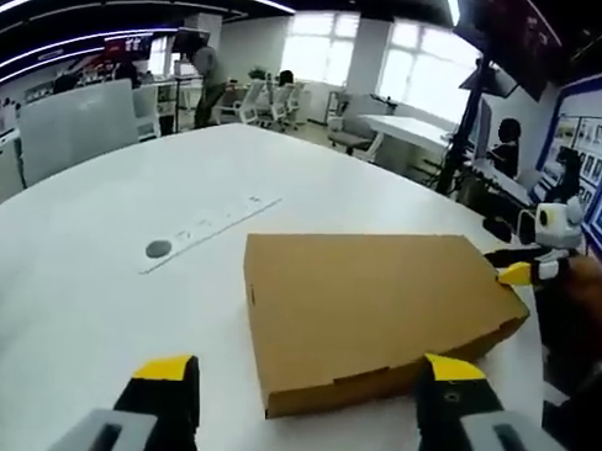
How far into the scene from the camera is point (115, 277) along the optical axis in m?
0.278

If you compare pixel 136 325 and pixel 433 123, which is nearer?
pixel 136 325

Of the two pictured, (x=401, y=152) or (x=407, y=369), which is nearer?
(x=407, y=369)

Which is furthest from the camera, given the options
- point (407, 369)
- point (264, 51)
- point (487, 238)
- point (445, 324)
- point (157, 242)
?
point (264, 51)

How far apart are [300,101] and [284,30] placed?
6.311 ft

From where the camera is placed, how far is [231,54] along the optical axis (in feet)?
17.670

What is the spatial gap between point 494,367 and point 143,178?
757 mm

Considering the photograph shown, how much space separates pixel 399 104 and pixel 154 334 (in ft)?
17.482

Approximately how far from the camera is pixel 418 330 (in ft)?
0.581

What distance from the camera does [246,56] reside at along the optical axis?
5249 mm

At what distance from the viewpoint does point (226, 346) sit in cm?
23.9

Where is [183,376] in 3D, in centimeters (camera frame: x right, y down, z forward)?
(-4.6, 5.7, 8.0)

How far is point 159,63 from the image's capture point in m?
4.274

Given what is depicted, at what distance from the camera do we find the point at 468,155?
82.3cm

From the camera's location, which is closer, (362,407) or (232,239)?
(362,407)

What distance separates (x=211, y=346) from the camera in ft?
0.769

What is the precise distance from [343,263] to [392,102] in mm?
4919

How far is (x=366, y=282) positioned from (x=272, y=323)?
93 millimetres

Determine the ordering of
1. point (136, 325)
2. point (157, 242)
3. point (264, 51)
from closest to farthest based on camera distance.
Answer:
point (136, 325), point (157, 242), point (264, 51)

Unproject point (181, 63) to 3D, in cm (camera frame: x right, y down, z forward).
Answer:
(-159.4, -223.6, 275.3)

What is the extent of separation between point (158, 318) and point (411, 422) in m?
0.294

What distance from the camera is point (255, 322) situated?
6.65 inches

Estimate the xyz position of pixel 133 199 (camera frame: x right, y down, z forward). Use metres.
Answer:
(-0.336, -0.060, 0.444)
